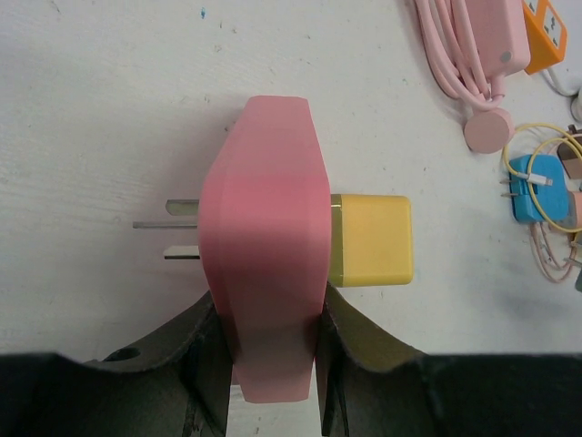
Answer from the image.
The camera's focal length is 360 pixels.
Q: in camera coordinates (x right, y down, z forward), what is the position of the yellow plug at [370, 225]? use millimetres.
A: (32, 2, 153)
